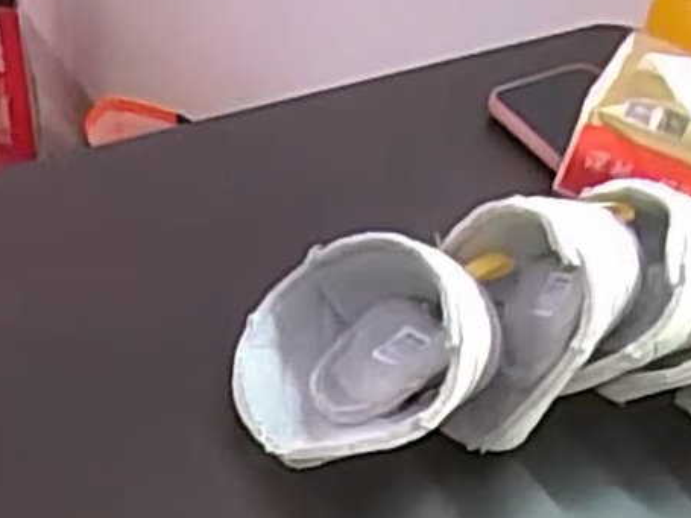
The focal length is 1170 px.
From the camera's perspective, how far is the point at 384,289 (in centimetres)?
47.8

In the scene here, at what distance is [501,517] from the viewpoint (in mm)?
438

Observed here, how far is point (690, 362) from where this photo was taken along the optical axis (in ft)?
1.469

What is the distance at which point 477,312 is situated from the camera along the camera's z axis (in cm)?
44.4

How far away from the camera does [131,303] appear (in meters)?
0.544

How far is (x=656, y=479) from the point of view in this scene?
1.540 ft

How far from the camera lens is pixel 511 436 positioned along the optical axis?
448 mm

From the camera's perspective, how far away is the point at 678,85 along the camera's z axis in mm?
546

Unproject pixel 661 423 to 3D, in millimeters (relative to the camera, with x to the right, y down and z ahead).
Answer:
(132, 69, 483)

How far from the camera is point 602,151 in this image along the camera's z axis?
0.552 metres
